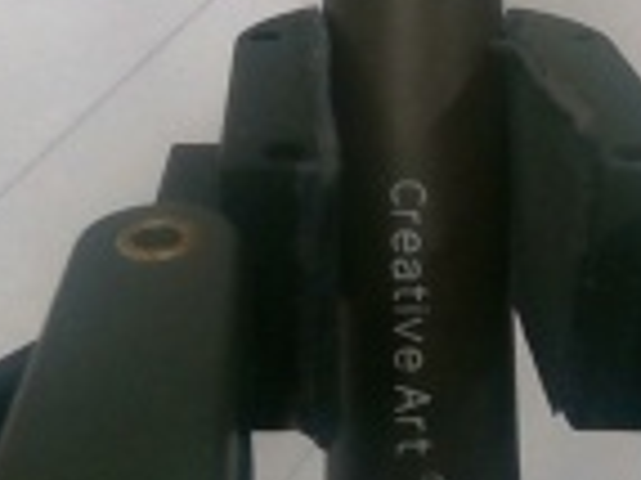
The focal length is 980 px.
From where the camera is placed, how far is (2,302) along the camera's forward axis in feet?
0.706

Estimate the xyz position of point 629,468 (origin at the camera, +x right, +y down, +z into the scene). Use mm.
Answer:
(66, 48, 206)

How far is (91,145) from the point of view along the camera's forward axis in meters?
0.233

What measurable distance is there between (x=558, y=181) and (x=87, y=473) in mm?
49

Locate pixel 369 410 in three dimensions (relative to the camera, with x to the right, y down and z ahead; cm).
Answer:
(0.5, 1.6, 9.4)

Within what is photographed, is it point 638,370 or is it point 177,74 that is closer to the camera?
point 638,370

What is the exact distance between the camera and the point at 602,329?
0.085m

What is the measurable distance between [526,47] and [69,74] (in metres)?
0.169

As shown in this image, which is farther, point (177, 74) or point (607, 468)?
point (177, 74)

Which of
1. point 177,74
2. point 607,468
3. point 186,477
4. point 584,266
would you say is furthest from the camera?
point 177,74

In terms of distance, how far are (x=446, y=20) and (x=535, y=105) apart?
0.039 ft

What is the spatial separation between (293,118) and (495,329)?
2.9 centimetres

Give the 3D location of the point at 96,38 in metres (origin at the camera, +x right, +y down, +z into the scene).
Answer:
(-0.057, -0.051, 0.246)

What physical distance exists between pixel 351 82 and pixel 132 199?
0.457 feet

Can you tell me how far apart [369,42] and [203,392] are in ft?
0.141

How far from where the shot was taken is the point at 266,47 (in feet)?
0.327

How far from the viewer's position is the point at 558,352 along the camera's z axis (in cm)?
8.8

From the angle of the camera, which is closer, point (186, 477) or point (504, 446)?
point (186, 477)

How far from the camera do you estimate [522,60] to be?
9.4cm

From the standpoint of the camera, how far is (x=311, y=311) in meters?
0.084

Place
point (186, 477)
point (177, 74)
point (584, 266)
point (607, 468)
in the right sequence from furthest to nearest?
point (177, 74), point (607, 468), point (584, 266), point (186, 477)

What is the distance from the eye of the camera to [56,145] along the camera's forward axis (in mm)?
232

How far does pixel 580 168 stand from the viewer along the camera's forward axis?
0.270ft
